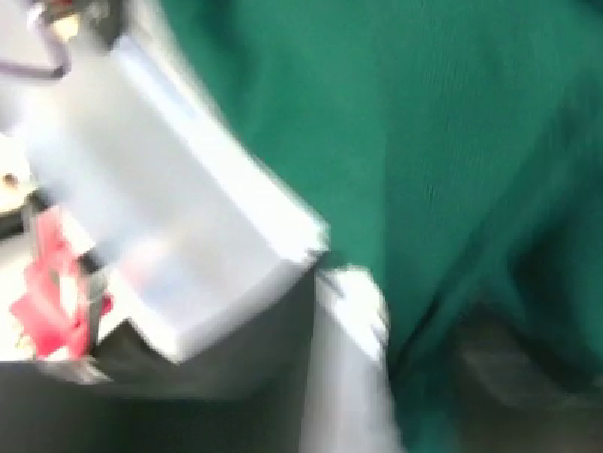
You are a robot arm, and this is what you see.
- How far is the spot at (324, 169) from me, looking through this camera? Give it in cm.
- Roughly 24.2 cm
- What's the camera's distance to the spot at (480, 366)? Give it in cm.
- Roughly 7.5 cm
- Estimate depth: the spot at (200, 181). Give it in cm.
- Roughly 46.9 cm
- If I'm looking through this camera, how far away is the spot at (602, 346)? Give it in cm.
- Roughly 17.1 cm
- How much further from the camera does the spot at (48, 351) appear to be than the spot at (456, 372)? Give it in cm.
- Roughly 97.3 cm
